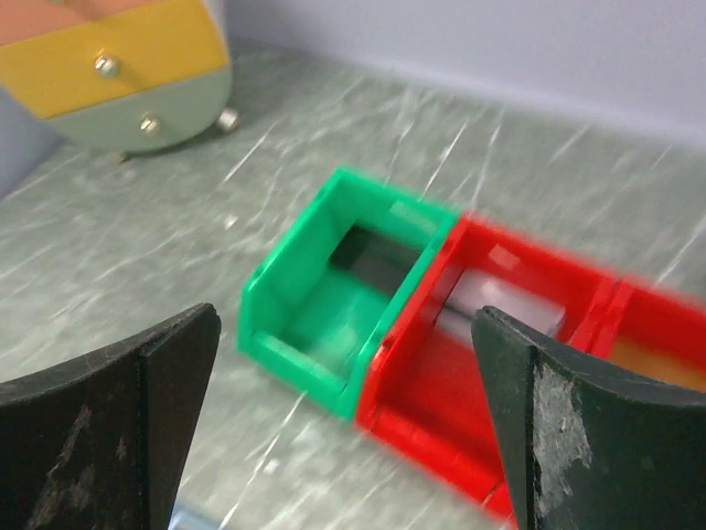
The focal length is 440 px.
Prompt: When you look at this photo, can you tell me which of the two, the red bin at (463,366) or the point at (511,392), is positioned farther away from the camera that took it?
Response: The red bin at (463,366) is the more distant one.

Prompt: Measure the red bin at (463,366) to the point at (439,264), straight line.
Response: My estimate is 94 mm.

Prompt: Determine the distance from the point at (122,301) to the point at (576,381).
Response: 474 mm or so.

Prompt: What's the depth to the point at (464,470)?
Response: Estimated at 287 mm.

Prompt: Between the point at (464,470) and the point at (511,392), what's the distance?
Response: approx 206 mm

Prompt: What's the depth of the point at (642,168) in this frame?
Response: Somewhere near 435 mm.

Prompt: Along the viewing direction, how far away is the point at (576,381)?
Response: 80 mm.

